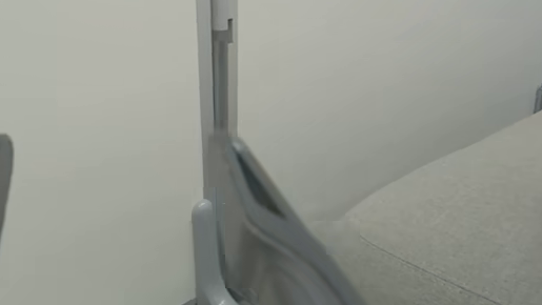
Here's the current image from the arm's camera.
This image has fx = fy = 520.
- farther of the spot at x=476, y=87 and the spot at x=368, y=83: The spot at x=476, y=87.
- deeper of the spot at x=175, y=108 and the spot at x=326, y=141: The spot at x=326, y=141.
- the spot at x=47, y=162 camera range: 564 millimeters.
- the spot at x=492, y=203 distance to camera: 544 millimeters.
- depth at the spot at x=41, y=227: 580 millimeters.
- line length the spot at x=492, y=203 to the spot at x=476, y=87: 873 millimeters.
